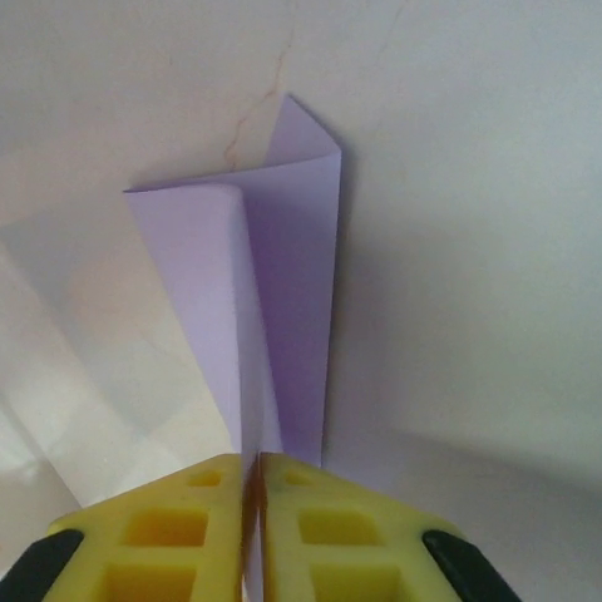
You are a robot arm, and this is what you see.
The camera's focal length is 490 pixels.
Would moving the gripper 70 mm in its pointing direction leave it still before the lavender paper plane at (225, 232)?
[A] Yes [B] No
[B] No
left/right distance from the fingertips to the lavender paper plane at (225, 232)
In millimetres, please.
7 mm to the left
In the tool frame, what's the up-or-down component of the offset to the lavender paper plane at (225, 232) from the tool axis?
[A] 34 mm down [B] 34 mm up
[B] 34 mm up
